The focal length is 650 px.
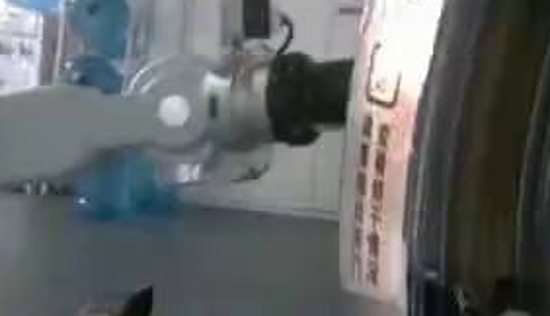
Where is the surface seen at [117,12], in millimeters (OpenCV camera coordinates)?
(-675, -622, 2748)

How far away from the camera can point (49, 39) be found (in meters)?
2.709

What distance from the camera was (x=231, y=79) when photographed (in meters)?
0.469

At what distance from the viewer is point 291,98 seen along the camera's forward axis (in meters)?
0.452

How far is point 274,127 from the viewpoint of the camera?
0.461m

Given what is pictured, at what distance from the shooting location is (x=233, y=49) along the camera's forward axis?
0.480 m

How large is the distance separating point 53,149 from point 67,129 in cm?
1.8

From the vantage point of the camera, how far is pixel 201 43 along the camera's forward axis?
10.231 ft

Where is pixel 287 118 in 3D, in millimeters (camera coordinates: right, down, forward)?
(9, -28, 455)

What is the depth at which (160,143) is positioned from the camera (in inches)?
19.22

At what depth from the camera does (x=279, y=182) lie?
313.3cm

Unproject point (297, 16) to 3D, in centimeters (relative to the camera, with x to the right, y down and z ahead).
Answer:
(10.5, -68.0, 310.2)

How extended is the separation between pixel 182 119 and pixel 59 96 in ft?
0.324

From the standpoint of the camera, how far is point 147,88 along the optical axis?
1.621 feet
